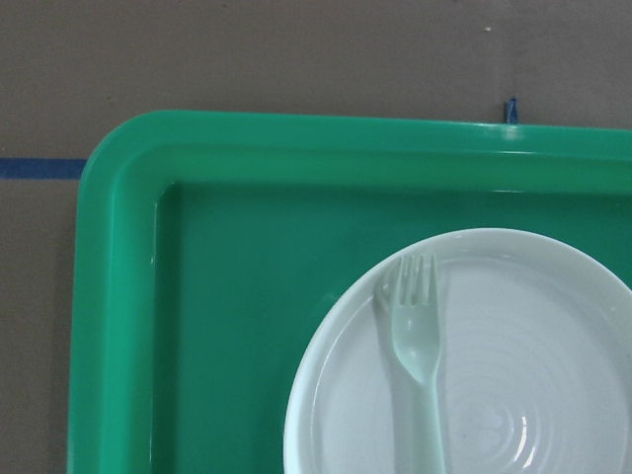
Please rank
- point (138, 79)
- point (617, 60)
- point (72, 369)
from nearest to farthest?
1. point (72, 369)
2. point (138, 79)
3. point (617, 60)

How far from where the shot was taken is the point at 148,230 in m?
0.205

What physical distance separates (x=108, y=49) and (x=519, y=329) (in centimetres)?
23.6

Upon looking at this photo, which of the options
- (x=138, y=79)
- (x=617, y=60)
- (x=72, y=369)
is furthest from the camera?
(x=617, y=60)

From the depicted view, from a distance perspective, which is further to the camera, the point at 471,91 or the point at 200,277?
the point at 471,91

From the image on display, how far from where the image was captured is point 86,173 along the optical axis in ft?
0.591

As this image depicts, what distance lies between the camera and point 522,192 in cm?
23.1

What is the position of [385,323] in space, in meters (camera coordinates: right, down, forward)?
(0.032, 0.038, 0.208)

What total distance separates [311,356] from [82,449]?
0.314ft

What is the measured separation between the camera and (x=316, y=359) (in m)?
0.203

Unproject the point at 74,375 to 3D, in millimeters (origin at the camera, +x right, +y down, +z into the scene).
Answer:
(-92, 52, 175)

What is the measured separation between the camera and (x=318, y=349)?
0.203 m

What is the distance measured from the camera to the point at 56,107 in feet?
0.701

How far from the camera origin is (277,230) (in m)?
0.218

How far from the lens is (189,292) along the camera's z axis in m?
0.211

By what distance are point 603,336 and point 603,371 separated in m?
0.017

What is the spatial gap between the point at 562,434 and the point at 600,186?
0.398 ft

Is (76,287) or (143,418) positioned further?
(143,418)

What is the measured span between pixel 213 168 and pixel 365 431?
13.7 cm

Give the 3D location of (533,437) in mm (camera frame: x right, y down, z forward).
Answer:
(101, 92, 212)

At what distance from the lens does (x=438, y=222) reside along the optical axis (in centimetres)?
22.7

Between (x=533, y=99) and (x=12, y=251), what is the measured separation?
265mm

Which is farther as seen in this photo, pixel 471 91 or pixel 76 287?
pixel 471 91
